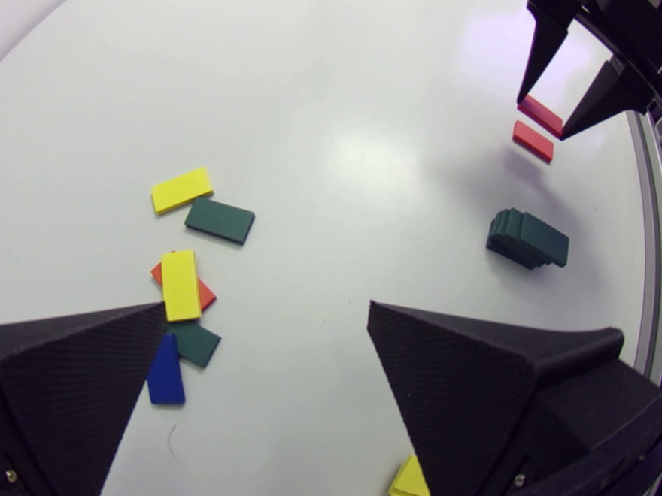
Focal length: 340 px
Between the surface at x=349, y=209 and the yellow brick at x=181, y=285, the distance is 114 mm.
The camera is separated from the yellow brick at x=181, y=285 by 184 mm.
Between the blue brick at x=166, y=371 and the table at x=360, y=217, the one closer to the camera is the blue brick.
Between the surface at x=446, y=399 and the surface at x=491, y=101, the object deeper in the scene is the surface at x=491, y=101.
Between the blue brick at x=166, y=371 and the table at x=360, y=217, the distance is 151 mm.
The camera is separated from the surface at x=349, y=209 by 219 mm.
